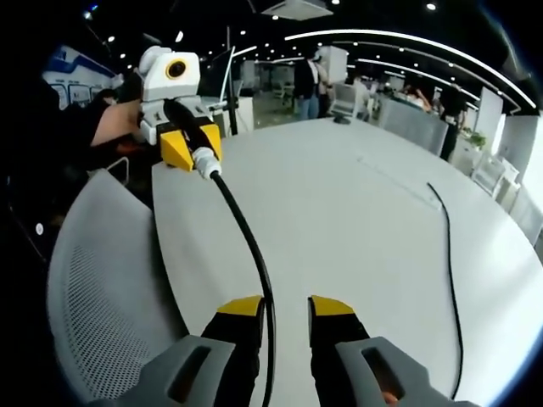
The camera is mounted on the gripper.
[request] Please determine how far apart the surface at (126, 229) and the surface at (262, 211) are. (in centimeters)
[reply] 27.5 cm
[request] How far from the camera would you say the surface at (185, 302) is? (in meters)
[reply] 0.209 m
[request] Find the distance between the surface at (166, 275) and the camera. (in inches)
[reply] 10.3 in
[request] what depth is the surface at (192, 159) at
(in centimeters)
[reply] 14.0 cm
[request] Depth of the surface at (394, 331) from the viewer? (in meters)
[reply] 0.167 m
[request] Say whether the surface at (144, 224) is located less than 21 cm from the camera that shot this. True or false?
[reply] False
